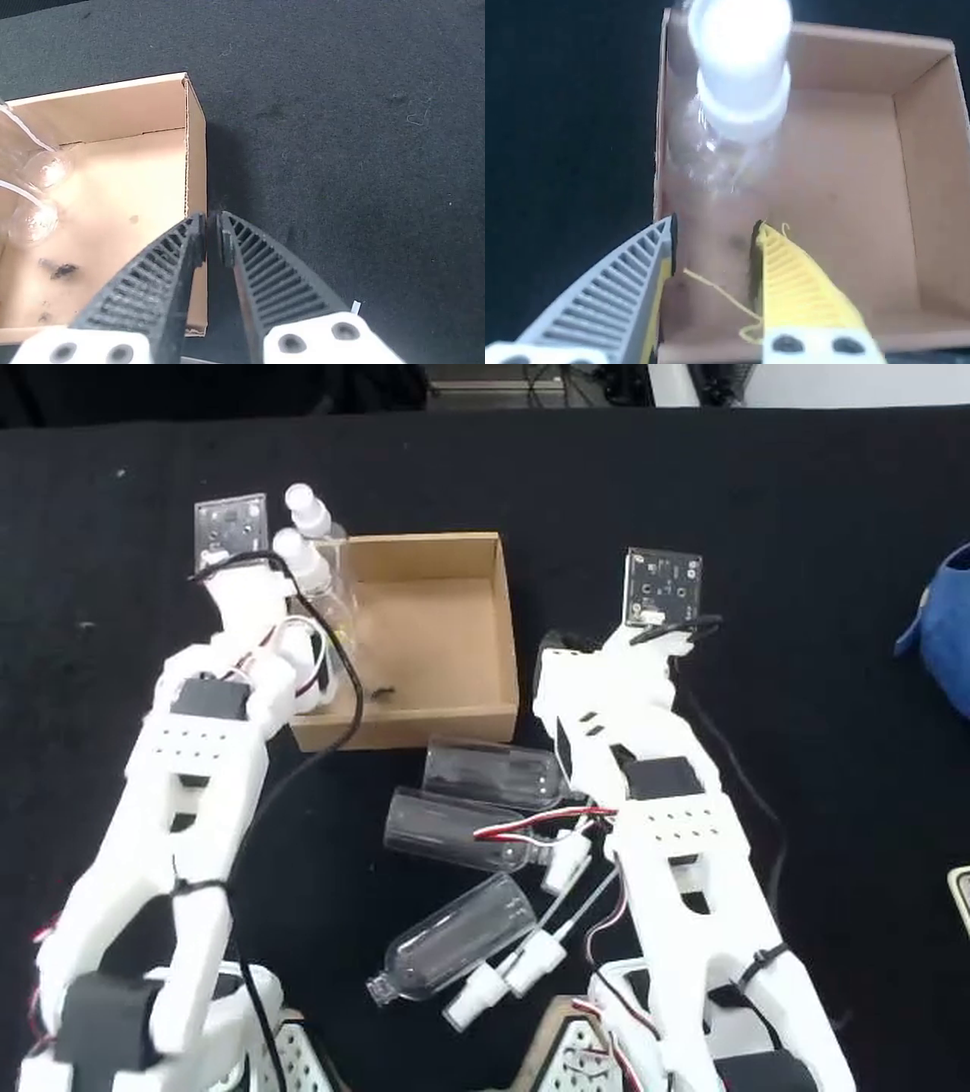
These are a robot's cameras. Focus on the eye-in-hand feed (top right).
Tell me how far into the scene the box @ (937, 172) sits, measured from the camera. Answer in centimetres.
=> It's about 21.1 centimetres away.
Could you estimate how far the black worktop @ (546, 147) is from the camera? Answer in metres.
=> It's roughly 0.203 metres from the lens.
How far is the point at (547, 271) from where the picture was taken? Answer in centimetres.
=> Approximately 18.8 centimetres.
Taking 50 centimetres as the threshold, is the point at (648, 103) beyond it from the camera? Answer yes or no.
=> No
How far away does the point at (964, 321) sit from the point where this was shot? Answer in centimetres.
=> It's 18.2 centimetres away.
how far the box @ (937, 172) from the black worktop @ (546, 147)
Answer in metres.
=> Estimated: 0.215 metres.
